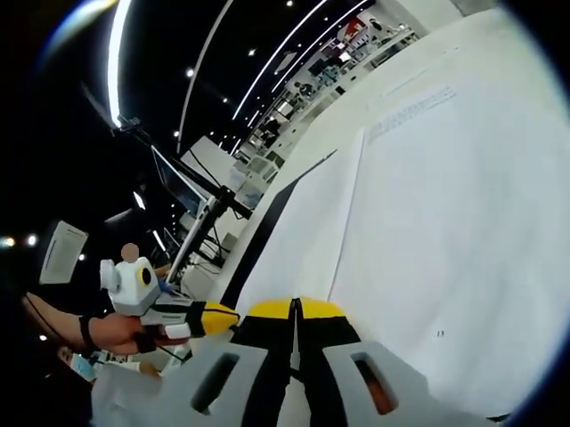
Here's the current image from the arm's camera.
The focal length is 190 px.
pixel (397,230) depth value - 0.100 m.
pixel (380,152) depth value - 0.169 m.
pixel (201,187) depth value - 0.604 m.
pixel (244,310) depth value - 0.212 m.
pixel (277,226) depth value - 0.313 m.
